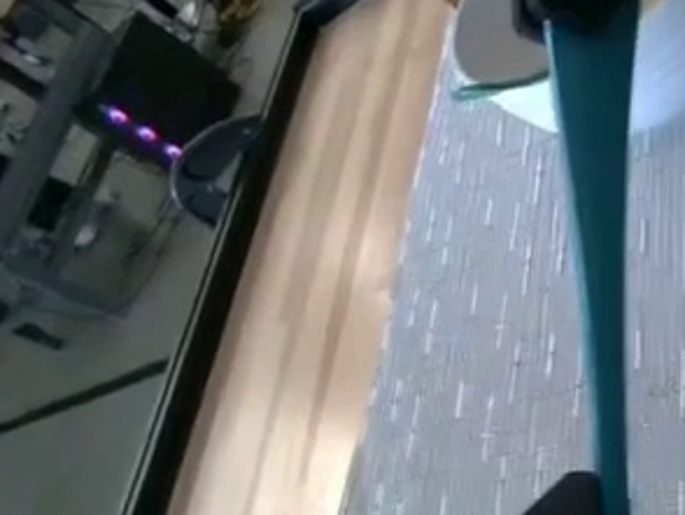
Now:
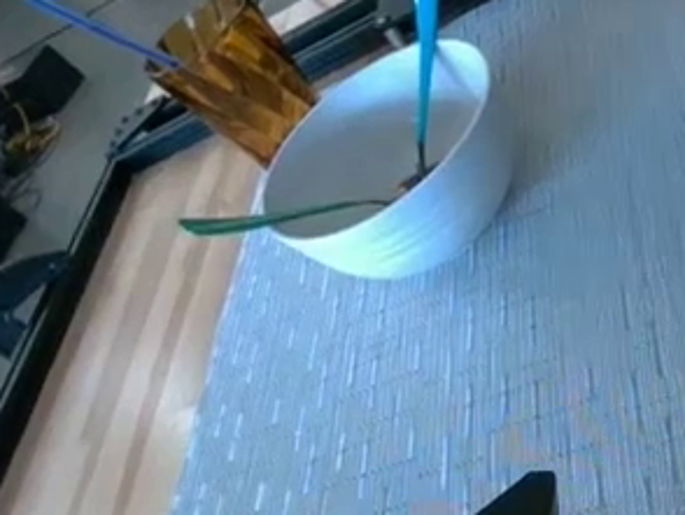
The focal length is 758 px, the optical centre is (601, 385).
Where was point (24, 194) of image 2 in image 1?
[239, 64]
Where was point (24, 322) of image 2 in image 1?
[225, 192]
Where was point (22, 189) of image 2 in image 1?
[237, 60]
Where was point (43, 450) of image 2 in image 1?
[247, 329]
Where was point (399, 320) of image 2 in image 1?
hidden
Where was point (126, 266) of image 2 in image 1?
[317, 130]
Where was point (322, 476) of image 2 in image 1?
[530, 382]
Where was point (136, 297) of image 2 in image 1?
[327, 163]
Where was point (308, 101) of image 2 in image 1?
out of view
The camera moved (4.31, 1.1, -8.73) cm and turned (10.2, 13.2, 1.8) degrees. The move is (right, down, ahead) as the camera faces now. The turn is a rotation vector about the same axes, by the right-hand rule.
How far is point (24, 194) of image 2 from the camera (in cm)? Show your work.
Same point in image 1: (239, 64)
Lens distortion: too large to triangulate
Depth by eye ≈ 355.4 cm
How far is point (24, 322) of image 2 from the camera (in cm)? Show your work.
Same point in image 1: (225, 192)
Lens distortion: too large to triangulate
Depth by eye ≈ 66.1 cm
